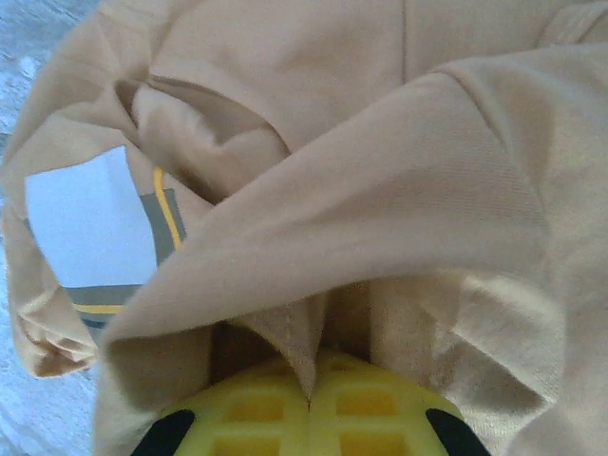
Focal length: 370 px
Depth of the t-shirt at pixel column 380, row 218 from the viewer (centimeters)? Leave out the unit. 6.8
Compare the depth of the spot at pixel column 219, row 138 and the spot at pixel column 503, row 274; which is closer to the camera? spot at pixel column 503, row 274
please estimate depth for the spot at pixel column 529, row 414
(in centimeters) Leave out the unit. 8.1
